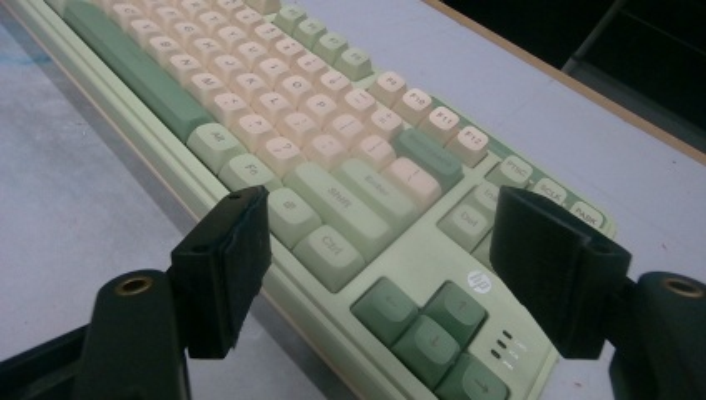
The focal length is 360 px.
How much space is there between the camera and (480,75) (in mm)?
337

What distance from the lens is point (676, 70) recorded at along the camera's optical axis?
4.086ft

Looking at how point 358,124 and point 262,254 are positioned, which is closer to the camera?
point 262,254

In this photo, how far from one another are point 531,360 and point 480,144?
4.09 inches

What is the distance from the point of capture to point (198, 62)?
7.36 inches

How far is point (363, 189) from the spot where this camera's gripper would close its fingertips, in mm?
46

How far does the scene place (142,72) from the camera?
0.564ft

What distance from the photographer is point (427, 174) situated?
0.17 metres

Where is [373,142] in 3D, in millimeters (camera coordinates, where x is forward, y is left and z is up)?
(177, -11, 28)

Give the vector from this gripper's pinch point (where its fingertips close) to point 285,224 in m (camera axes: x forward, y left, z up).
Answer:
(0.025, 0.034, -0.003)

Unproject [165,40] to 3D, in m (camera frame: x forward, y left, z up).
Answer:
(0.191, 0.099, 0.084)

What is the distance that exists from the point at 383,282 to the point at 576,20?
1.65 m

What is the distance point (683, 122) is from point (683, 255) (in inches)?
57.87

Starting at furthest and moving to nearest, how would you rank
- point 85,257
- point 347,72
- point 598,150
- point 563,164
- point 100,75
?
1. point 598,150
2. point 563,164
3. point 347,72
4. point 100,75
5. point 85,257

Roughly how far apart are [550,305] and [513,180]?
0.11 meters

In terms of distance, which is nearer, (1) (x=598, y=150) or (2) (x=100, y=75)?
(2) (x=100, y=75)

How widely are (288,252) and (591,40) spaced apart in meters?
1.65

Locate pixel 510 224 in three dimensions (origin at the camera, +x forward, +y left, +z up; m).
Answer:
(0.091, -0.040, -0.006)

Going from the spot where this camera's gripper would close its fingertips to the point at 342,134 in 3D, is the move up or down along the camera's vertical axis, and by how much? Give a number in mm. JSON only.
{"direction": "up", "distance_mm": 38}

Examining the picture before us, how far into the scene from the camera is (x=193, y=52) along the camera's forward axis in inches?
7.70

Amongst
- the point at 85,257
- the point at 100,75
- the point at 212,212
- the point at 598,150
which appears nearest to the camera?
the point at 212,212

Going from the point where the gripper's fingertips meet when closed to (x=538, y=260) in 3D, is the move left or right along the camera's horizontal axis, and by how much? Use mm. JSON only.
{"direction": "right", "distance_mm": 33}

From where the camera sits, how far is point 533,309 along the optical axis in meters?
0.08

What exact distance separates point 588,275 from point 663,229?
0.25 metres

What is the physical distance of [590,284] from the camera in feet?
0.23

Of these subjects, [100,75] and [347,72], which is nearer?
[100,75]

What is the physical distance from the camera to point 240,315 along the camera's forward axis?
2.93 inches
